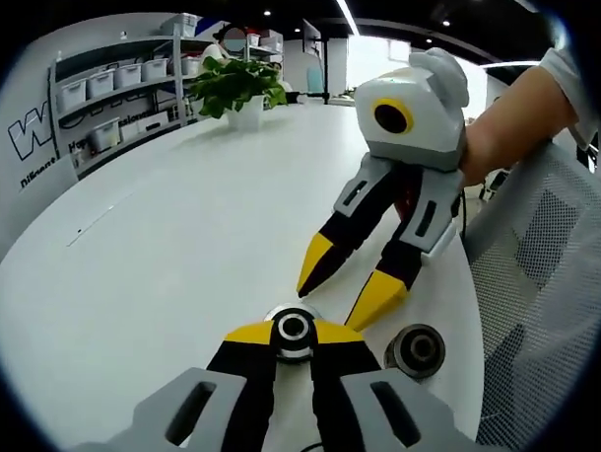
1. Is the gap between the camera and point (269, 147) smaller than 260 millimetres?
No.
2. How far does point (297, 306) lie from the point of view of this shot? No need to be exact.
The depth is 134 millimetres.
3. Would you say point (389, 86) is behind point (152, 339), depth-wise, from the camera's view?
No.
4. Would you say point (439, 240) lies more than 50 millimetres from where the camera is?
Yes.
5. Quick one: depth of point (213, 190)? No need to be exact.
Roughly 308 millimetres from the viewpoint.
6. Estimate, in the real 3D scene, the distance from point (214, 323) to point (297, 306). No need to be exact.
Straight line: 67 millimetres.
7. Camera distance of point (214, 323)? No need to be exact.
I'd estimate 139 millimetres.
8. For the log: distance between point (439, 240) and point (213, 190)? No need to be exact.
The distance is about 308 millimetres.
